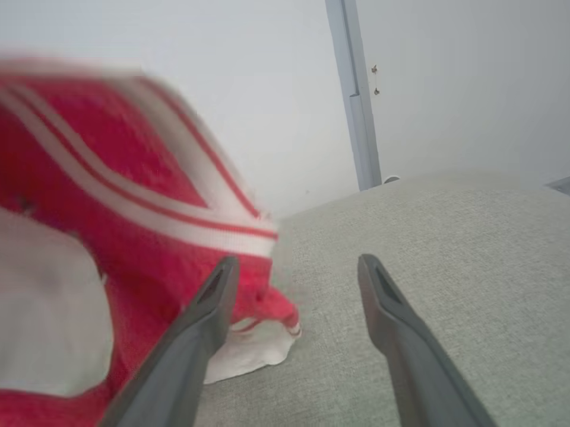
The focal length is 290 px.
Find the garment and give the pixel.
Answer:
[91, 196]

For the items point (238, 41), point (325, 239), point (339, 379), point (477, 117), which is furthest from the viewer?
point (477, 117)

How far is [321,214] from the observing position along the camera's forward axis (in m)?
0.368

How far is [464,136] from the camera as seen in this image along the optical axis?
64.8cm

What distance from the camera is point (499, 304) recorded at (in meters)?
0.200

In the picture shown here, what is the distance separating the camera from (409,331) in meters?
0.078

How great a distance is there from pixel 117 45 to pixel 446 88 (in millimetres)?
600

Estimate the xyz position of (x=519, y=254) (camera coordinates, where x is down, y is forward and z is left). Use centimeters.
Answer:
(3.3, 23.2, -19.1)

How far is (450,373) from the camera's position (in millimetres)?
66

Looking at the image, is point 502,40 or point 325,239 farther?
point 502,40

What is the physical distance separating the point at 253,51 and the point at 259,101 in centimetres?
7.4

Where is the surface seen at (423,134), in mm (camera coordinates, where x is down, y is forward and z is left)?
(-171, 629, -300)

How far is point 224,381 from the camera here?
0.204 m

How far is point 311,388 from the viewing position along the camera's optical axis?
185 mm

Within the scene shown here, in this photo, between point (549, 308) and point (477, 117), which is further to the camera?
point (477, 117)

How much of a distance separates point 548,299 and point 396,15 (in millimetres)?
530

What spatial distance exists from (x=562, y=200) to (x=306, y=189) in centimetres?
37.6

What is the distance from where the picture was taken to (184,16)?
16.44 inches
